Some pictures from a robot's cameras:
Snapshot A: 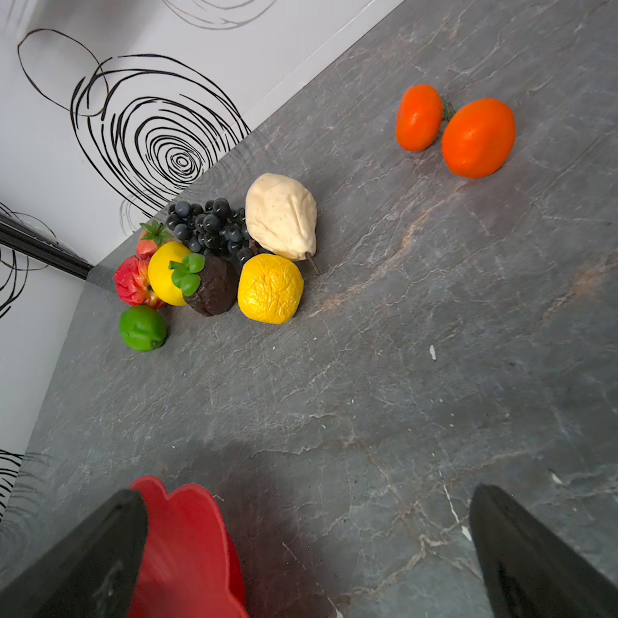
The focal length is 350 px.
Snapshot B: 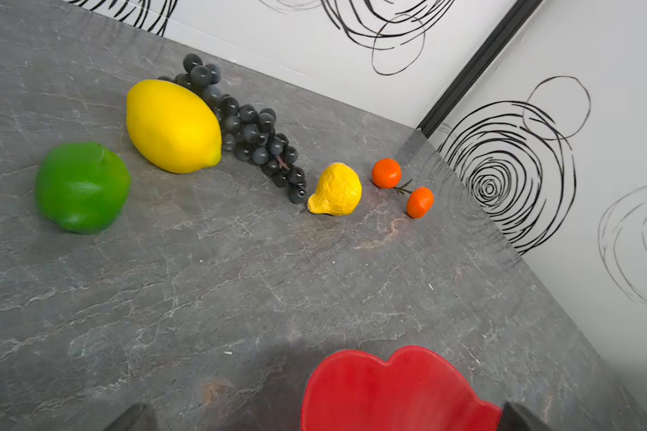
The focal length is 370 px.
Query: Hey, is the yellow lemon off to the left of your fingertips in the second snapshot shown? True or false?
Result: true
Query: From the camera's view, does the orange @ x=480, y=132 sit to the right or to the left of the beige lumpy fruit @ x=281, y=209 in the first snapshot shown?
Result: right
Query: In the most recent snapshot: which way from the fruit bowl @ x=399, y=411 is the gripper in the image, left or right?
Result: left
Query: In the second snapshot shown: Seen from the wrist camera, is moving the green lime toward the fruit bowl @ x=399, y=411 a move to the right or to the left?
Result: right
